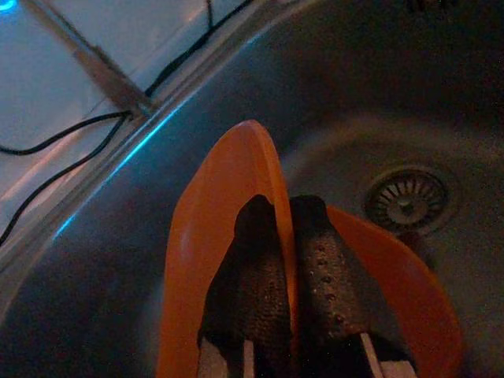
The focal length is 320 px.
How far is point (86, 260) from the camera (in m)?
0.351
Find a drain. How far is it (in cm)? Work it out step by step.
Location: (406, 197)
Edge pixels: (388, 174), (423, 227)
Size in pixels = √((423 - 388)² + (227 - 174)²) = 64 px
Physical size ≈ 7.5 cm
Distance from the camera = focal length × physical size / size in pixels = 320 × 7.5 / 64 = 37.5 cm
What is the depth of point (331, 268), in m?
0.064
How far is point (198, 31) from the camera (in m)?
0.439
